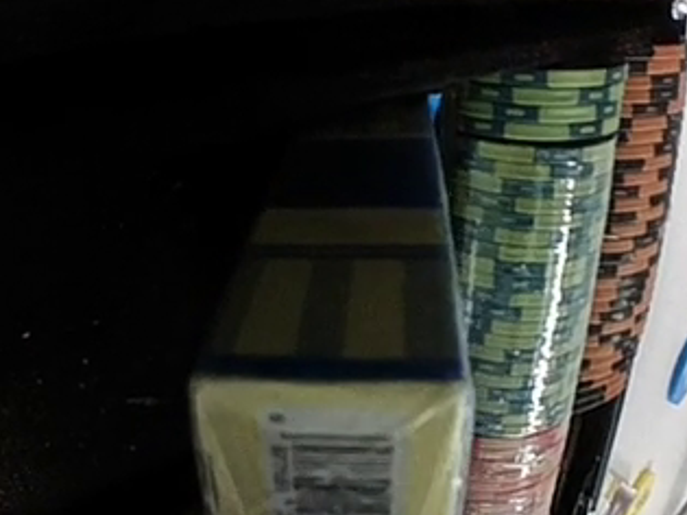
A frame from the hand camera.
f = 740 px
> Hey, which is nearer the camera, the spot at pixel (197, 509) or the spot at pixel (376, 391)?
the spot at pixel (376, 391)
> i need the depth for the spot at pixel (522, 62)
about 11.6 cm
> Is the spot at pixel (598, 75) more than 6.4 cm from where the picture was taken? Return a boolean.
true
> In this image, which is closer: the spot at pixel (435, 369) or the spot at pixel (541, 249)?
the spot at pixel (435, 369)
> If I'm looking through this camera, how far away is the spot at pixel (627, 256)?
about 17.7 cm
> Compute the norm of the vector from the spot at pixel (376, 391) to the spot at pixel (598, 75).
about 9.5 cm
